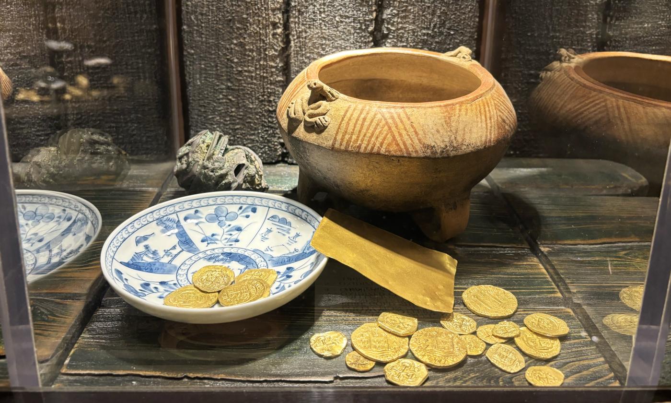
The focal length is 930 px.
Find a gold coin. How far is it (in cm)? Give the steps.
Location: (437, 347)
Edge pixels: (410, 340), (466, 354)
Apparent span = √((466 − 410)² + (354 − 340)²) = 58 px
Physical span ≈ 3.8 cm
Distance = focal length × physical span ÷ apparent span = 930 × 3.8 ÷ 58 = 60.9 cm
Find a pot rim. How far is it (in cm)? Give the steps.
Location: (421, 53)
Edge pixels: (308, 66), (494, 81)
Apparent span = √((494 − 308)² + (81 − 66)²) = 187 px
Physical span ≈ 14.7 cm
Distance = focal length × physical span ÷ apparent span = 930 × 14.7 ÷ 187 = 73.1 cm
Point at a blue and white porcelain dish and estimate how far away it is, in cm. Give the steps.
Location: (213, 242)
Edge pixels: (102, 264), (311, 238)
Apparent span = √((311 − 102)² + (264 − 238)²) = 211 px
Physical span ≈ 16.0 cm
Distance = focal length × physical span ÷ apparent span = 930 × 16.0 ÷ 211 = 70.5 cm
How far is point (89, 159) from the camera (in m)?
0.655
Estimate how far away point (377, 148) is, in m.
0.643
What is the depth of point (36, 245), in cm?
59.3
